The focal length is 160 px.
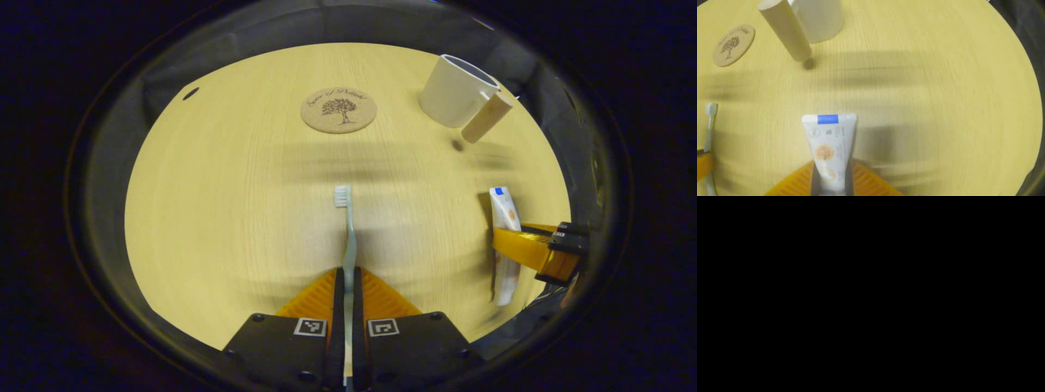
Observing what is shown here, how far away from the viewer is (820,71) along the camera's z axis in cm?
16.9

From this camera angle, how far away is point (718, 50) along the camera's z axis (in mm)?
162

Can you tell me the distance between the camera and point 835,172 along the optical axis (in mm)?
119

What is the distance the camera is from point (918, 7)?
0.215m

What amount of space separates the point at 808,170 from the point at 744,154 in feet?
0.312

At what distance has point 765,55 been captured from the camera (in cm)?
17.0

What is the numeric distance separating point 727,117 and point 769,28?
0.530 ft

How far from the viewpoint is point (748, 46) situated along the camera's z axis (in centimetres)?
16.9

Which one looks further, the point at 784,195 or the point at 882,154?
the point at 882,154

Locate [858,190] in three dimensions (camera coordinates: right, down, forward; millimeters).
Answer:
(-4, 73, 94)

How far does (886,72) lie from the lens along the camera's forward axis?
0.174m

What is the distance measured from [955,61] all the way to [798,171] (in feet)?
0.742

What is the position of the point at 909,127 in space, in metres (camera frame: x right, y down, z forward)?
(0.040, 0.033, 0.158)

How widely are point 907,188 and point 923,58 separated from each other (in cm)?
16.5

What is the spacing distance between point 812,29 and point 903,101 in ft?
0.433

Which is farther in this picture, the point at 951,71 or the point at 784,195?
the point at 951,71

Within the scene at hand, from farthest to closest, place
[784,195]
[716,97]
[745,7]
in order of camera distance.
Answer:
[745,7] > [716,97] > [784,195]

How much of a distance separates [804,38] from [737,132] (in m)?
0.150

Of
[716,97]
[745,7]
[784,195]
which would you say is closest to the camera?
[784,195]

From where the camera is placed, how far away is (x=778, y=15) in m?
0.081

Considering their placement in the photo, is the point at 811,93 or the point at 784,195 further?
the point at 811,93

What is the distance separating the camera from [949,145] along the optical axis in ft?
0.509

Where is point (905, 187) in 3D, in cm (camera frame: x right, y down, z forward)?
(4.2, 10.3, 13.9)
